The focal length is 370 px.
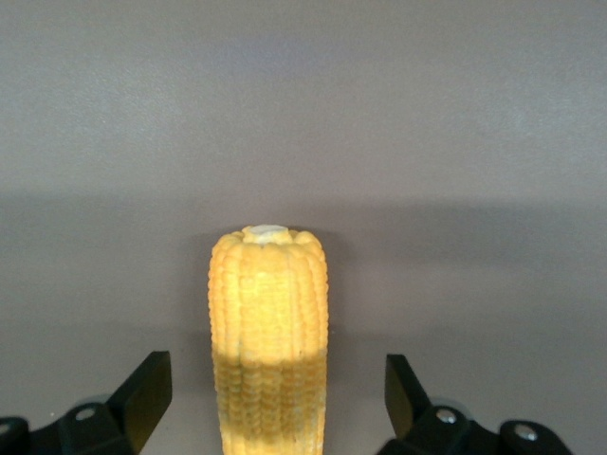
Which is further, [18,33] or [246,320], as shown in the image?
[18,33]

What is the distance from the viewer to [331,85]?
0.550 ft

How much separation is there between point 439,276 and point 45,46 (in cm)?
21.5

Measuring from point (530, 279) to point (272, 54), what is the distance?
0.166 metres

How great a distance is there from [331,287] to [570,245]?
4.70 inches

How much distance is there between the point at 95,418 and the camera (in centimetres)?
10.3

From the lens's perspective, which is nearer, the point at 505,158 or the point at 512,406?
the point at 505,158

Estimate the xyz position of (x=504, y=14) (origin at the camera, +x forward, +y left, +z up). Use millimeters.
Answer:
(162, -88, 95)

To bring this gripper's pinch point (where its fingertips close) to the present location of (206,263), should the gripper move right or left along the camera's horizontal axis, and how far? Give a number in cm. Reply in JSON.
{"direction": "left", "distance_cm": 3.9}

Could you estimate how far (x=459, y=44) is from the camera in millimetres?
164

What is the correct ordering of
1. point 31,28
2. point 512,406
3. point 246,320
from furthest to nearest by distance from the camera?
point 512,406 → point 31,28 → point 246,320

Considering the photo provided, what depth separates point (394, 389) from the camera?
0.434 feet

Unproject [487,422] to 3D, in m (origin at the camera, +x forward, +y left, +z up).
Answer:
(0.196, -0.098, -0.104)

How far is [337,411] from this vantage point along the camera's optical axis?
196mm

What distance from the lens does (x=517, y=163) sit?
6.80 inches

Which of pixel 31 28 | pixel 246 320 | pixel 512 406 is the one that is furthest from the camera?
pixel 512 406

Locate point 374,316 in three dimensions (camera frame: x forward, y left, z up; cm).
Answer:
(18.6, -3.5, -4.4)

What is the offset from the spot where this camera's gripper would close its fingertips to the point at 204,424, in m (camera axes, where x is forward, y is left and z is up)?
(0.034, 0.044, -0.047)

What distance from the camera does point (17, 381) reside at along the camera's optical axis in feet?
0.641

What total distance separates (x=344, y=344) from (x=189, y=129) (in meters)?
0.131

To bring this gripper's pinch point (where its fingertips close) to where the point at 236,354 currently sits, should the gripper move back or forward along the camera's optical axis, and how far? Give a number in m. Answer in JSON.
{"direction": "back", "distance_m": 0.020}

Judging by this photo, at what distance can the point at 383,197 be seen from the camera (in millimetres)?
176

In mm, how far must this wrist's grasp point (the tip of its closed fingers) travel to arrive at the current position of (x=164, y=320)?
68

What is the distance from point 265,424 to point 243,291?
58mm

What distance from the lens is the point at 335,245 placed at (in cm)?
18.1

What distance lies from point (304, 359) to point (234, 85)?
12.5 centimetres

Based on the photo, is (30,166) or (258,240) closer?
(258,240)
